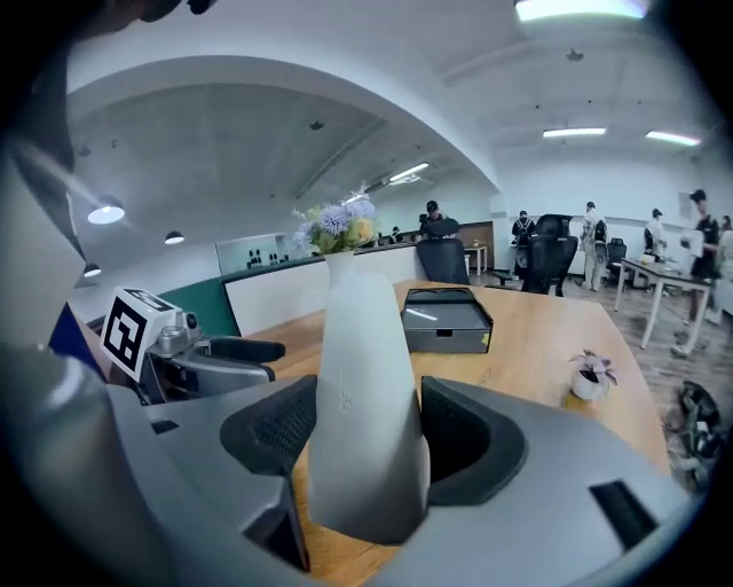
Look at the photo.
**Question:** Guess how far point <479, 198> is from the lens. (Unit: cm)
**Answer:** Maybe 376.8 centimetres.

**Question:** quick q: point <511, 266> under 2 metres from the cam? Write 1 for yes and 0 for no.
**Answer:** 0

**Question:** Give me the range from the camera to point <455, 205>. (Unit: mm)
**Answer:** Point <455, 205> sits about 4296 millimetres away.

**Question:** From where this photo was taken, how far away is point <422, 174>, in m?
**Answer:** Point <422, 174> sits about 4.385 metres away.

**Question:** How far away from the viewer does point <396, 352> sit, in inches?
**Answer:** I'd estimate 4.5 inches.

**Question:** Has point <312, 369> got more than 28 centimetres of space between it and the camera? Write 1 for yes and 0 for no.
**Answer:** 1

